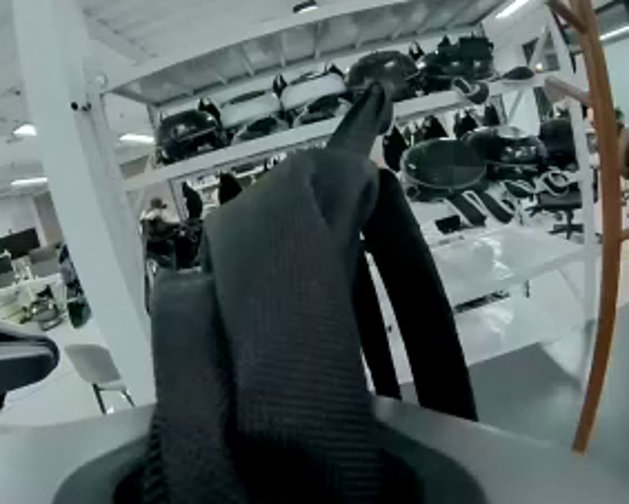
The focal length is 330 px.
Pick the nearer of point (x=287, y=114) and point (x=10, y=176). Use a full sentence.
Comparing point (x=287, y=114) with point (x=10, y=176), the nearer to the camera is point (x=287, y=114).
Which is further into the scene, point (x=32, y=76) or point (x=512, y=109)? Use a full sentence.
Comparing how far point (x=32, y=76) and point (x=512, y=109) are from the camera, the farther is point (x=512, y=109).
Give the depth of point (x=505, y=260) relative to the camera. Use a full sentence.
Measured from the camera, point (x=505, y=260) is 1.57 meters away.
